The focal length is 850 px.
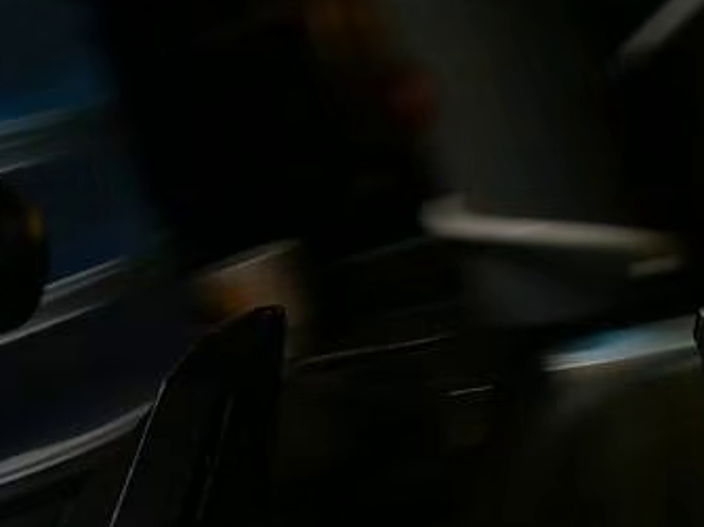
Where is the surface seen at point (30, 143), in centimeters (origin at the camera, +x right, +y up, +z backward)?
(-20.3, 7.8, -55.7)

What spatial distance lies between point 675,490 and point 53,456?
0.38m

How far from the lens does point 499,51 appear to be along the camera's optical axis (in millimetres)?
464

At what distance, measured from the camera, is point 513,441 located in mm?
417

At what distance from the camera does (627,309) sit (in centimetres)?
49.1

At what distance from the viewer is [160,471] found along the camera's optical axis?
0.260 feet

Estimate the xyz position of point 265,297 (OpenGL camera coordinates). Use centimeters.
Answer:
(-6.3, -2.2, -63.6)

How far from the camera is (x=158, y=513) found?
7.6 cm

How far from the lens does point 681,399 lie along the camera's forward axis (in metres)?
0.45

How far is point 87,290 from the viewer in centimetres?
56.9

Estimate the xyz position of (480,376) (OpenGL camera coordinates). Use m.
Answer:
(0.070, -0.061, -0.474)

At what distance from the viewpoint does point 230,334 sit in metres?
0.10

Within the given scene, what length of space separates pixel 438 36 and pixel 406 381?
7.90 inches

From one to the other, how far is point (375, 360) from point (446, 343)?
0.166 feet

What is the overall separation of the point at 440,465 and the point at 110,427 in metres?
0.27

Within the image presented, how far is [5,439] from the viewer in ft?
1.90

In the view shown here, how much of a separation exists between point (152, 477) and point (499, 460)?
1.109 feet
